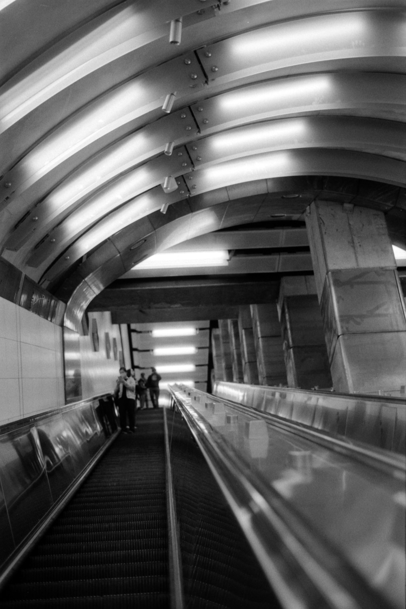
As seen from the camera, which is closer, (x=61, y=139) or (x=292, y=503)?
(x=292, y=503)

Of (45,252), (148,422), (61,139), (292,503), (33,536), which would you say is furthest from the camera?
(148,422)

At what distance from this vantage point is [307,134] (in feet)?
29.8

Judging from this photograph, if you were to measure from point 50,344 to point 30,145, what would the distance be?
474 centimetres

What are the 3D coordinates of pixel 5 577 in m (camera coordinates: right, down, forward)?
(-1.22, 1.68, 3.35)

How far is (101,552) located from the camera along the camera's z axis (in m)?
4.04

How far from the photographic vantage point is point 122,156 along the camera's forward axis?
26.3 ft

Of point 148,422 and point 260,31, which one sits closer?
point 260,31

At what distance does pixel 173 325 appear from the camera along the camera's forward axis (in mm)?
31469

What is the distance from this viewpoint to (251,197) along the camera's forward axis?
11406 mm

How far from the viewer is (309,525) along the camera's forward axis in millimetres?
1153

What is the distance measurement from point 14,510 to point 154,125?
565cm

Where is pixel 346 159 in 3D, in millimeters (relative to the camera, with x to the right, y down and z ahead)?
(2680, -2703, 10188)

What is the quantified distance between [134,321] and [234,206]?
12830 millimetres

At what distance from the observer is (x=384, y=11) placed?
254 inches

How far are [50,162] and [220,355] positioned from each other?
29188 millimetres

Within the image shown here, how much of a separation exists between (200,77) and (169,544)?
5273 mm

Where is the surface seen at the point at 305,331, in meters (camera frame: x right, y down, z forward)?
(2.91, 0.76, 15.51)

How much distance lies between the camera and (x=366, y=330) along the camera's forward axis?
10.4m

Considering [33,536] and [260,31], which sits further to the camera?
[260,31]

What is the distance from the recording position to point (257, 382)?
76.1 ft

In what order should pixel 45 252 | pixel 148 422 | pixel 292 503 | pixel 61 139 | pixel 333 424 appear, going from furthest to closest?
pixel 148 422 → pixel 45 252 → pixel 61 139 → pixel 333 424 → pixel 292 503

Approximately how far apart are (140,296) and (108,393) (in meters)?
4.85
